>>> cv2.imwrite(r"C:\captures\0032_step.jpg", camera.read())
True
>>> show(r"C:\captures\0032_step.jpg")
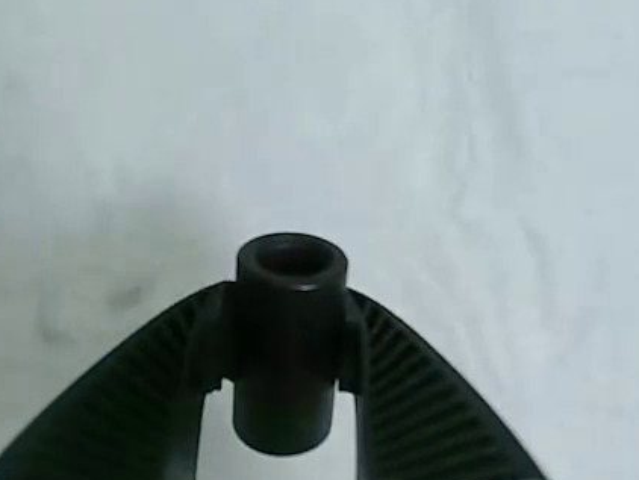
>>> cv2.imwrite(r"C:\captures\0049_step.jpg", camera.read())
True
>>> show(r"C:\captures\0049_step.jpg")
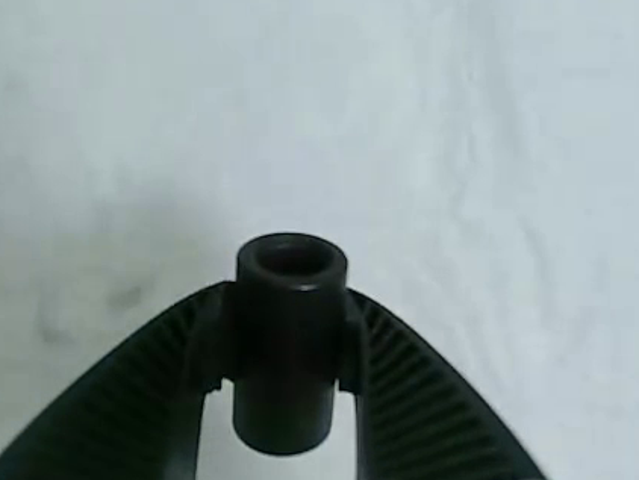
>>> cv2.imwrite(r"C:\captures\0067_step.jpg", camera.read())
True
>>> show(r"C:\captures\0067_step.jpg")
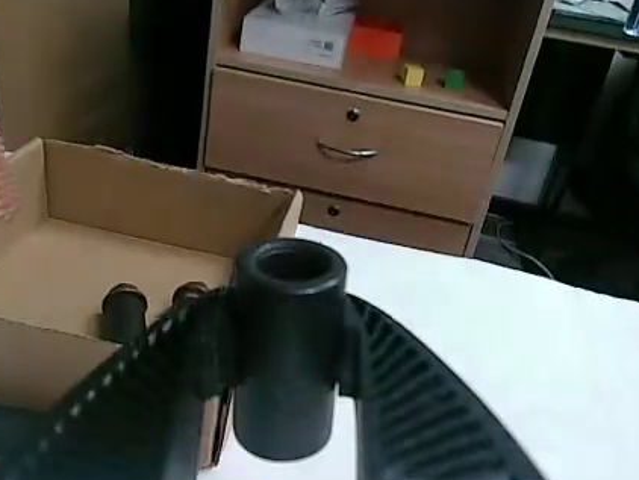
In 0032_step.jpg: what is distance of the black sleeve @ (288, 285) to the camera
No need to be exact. Around 115 mm
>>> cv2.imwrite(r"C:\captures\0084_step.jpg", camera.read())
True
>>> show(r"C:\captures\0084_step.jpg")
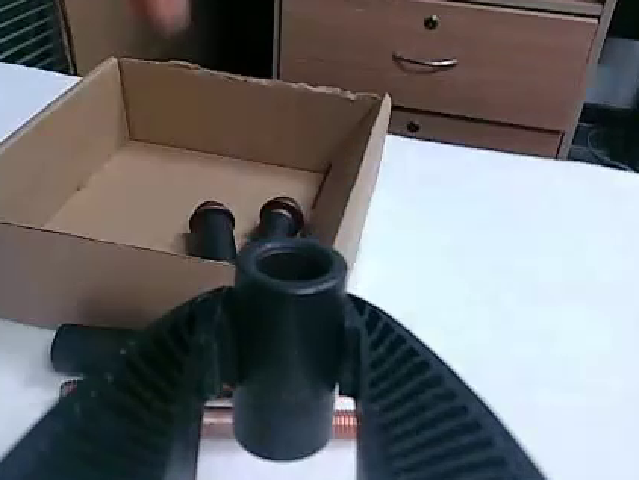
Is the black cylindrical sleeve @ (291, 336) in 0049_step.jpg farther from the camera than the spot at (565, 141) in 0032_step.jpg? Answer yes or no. No
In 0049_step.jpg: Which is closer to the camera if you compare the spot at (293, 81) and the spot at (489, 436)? The spot at (489, 436)
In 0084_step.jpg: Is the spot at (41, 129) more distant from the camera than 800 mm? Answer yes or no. No
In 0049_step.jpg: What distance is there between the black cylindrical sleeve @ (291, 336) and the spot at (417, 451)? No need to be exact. Around 35 mm
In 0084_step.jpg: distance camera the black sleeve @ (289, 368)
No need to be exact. Around 121 mm
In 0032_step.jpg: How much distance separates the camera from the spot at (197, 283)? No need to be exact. Around 175 mm
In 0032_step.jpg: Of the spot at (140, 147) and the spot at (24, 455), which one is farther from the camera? The spot at (140, 147)
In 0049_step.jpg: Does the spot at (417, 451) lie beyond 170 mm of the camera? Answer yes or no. No
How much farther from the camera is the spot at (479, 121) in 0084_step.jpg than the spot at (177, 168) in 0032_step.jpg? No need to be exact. 1136 mm
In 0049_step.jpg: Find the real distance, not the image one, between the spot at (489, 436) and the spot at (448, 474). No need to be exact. Around 10 mm
